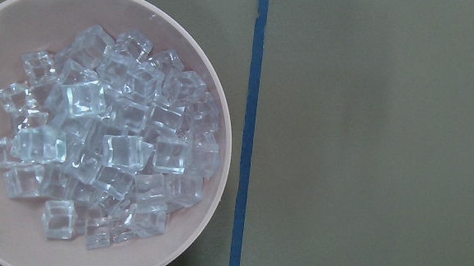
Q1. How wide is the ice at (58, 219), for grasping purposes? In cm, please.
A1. 2.5 centimeters

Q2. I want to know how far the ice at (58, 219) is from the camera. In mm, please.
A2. 302 millimeters

